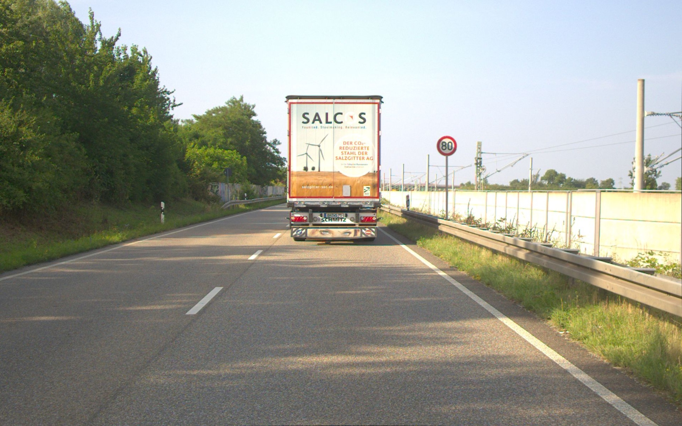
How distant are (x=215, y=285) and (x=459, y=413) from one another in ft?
36.6

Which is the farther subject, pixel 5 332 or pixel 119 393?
pixel 5 332

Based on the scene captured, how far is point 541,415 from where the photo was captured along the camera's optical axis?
8.44 metres

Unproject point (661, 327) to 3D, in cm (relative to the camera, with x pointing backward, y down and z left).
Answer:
(-1301, 126, -345)

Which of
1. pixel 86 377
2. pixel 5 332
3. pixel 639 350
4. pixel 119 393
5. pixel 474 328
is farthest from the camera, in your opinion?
pixel 474 328

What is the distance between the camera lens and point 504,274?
20.0 metres

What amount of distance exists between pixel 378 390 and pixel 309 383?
25.4 inches

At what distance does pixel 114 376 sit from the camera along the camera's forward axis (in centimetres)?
992

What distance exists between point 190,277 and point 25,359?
10.5 metres

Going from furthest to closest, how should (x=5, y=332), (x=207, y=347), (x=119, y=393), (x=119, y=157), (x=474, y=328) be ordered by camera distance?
1. (x=119, y=157)
2. (x=474, y=328)
3. (x=5, y=332)
4. (x=207, y=347)
5. (x=119, y=393)

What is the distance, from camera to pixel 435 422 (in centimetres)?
822

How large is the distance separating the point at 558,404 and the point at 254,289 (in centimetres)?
1024

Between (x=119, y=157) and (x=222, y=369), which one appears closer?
(x=222, y=369)

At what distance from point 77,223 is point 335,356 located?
3249cm

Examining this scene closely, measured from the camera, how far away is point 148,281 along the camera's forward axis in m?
20.2

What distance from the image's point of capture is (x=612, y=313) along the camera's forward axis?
14214 millimetres

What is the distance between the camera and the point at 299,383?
31.7 ft

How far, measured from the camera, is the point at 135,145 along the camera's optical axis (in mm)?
57130

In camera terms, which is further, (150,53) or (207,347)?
(150,53)

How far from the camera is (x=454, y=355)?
38.0 ft

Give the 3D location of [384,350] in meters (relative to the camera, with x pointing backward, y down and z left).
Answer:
(-11.87, 1.37, -0.45)

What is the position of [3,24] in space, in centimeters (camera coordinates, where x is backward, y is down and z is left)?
(-4261, -642, 1175)

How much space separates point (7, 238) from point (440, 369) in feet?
77.4
